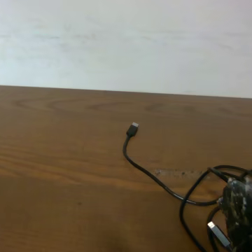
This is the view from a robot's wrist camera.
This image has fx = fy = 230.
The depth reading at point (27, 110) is 0.508 metres.
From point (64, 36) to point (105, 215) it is 0.444 metres.
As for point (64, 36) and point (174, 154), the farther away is point (64, 36).
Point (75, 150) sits 0.391 metres from the camera.
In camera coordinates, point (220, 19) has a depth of 0.509 metres.
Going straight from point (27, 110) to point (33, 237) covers 0.326 metres.
